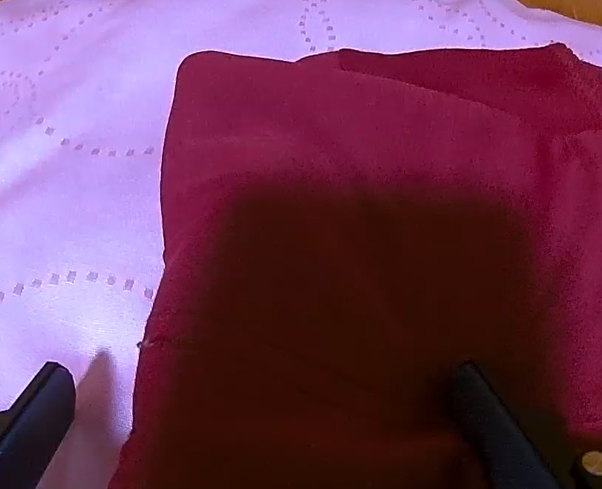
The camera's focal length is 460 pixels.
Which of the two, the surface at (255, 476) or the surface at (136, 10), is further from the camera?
The surface at (136, 10)
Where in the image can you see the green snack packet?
No green snack packet in this image
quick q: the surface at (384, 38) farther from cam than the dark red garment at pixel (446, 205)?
Yes
